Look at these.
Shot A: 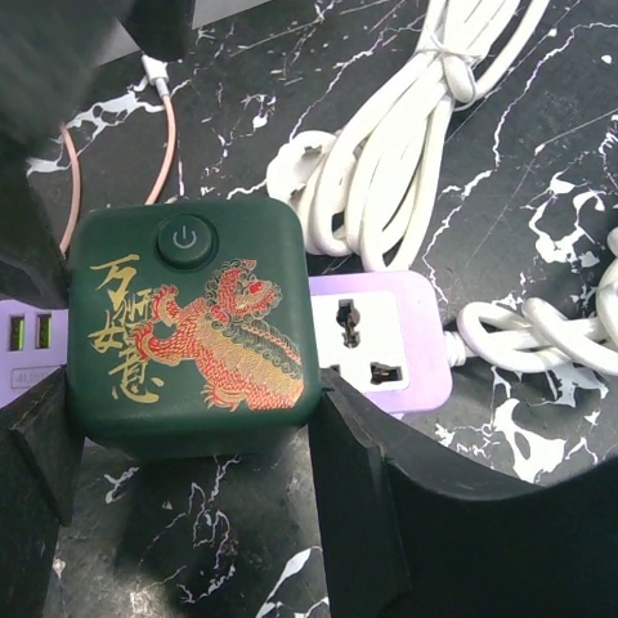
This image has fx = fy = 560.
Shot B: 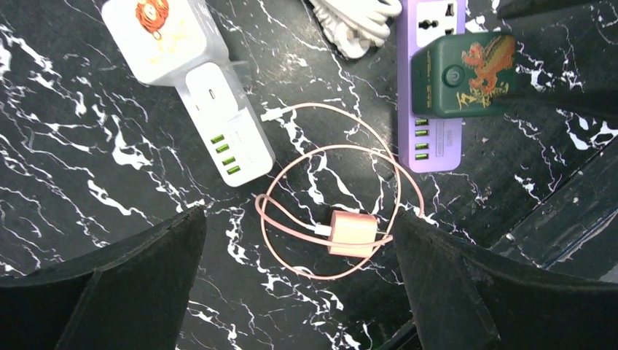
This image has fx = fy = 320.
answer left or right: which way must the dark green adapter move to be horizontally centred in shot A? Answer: Right.
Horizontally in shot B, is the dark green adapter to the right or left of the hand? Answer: Right.
